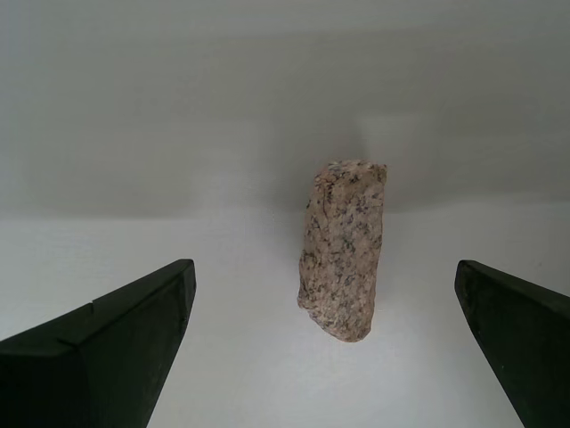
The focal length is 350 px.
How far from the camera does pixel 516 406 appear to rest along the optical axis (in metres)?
0.083

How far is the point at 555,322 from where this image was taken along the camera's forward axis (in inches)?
2.81

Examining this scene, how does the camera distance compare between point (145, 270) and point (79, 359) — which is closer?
point (79, 359)

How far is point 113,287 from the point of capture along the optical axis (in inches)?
5.75

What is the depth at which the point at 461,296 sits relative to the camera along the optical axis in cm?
10.5

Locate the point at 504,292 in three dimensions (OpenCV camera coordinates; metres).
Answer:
(0.051, 0.018, 0.085)

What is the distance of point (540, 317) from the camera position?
7.5 centimetres

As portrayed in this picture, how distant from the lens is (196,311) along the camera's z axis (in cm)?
14.9

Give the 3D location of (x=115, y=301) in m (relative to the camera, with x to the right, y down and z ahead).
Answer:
(-0.039, 0.018, 0.075)

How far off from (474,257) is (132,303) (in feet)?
0.432

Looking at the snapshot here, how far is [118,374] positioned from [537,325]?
88 mm

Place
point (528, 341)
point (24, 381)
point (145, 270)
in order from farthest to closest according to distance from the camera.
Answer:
point (145, 270) → point (528, 341) → point (24, 381)

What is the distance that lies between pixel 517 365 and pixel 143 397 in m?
0.087

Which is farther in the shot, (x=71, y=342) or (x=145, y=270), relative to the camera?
(x=145, y=270)

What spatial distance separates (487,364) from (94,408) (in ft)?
0.500

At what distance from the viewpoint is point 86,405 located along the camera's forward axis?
0.061m

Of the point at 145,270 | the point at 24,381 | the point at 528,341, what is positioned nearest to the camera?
the point at 24,381

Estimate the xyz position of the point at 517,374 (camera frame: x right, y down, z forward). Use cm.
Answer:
(5.2, 3.7, 8.2)

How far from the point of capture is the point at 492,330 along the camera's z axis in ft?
0.296

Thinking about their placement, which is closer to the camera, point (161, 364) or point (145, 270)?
point (161, 364)

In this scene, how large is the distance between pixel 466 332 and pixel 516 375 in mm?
73

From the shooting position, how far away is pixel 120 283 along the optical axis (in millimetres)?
146
